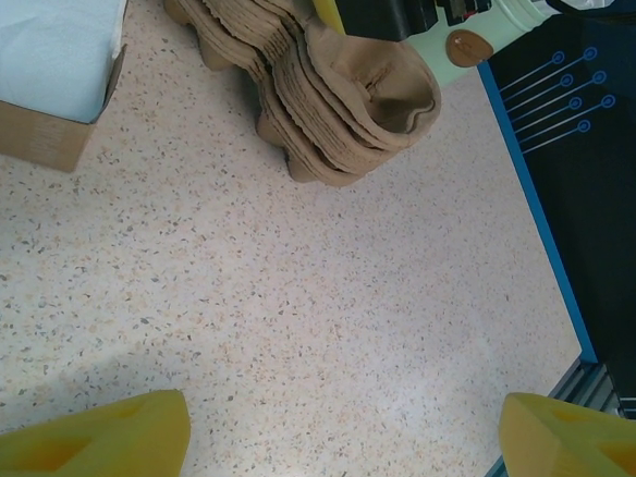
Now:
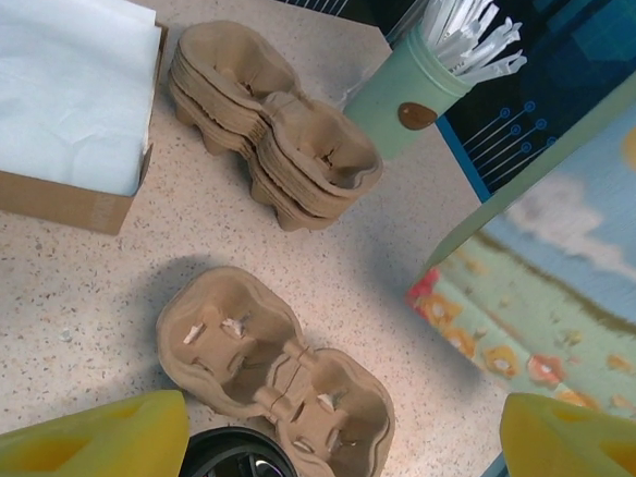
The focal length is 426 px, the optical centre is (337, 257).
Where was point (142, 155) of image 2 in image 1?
[110, 59]
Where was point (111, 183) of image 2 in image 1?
[60, 99]
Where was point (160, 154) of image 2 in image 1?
[139, 60]
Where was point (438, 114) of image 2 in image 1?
[494, 50]
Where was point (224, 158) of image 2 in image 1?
[226, 76]
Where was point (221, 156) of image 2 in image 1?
[222, 72]
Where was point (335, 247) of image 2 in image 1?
[354, 206]
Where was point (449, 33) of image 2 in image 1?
out of view
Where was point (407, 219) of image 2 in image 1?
[435, 176]
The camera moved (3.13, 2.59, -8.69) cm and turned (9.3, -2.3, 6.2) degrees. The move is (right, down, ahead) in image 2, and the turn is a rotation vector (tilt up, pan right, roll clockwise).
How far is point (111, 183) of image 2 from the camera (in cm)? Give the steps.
In image 1: (60, 99)
Lens distortion: small
Without the rotation = (60, 99) rotated by (-9.3, 2.3, -6.2) degrees = (83, 204)
Shift in x = 83 - 111 = -28 px
Pixels from centre = 83 - 337 = -254 px
Depth = (focal length * move right - pixels from centre * move ahead) / shift = (426 * 3.13 - (-254) * (-8.69)) / (-28) = (1333.38 - 2207.26) / (-28) = -873.88 / (-28) = 31.2 cm
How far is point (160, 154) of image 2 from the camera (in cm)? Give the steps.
In image 1: (139, 60)
Lens distortion: small
Without the rotation = (139, 60) rotated by (-9.3, 2.3, -6.2) degrees = (154, 161)
Shift in y = 161 - 154 = 7 px, too small to triangulate
Depth by eye ≈ 40.4 cm
